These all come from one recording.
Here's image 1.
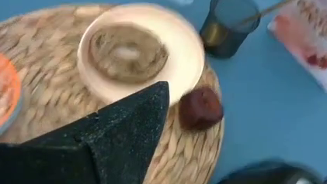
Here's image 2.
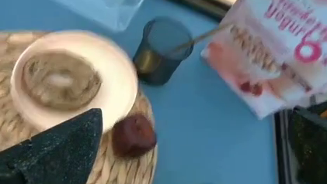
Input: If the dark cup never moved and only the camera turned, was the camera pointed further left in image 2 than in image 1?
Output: no
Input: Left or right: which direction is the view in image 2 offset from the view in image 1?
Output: right
